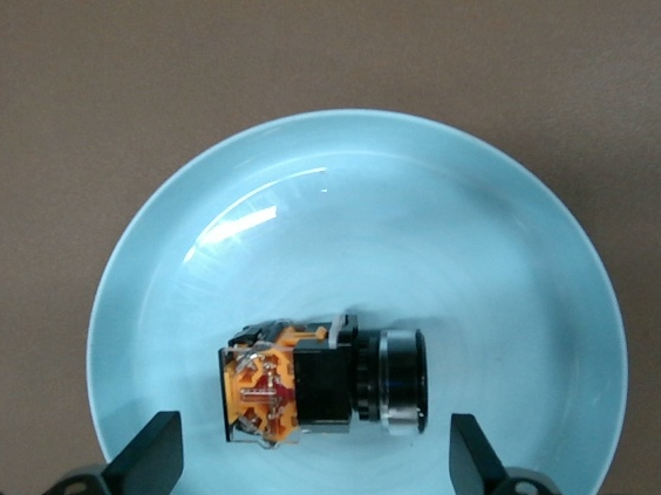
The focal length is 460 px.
To reach the round pale-blue plate at pixel (505, 262), the orange switch at pixel (318, 385) would have to move horizontally in the image, toward the right.
In image terms, the vertical direction the round pale-blue plate at pixel (505, 262) must move to reach the orange switch at pixel (318, 385) is down.
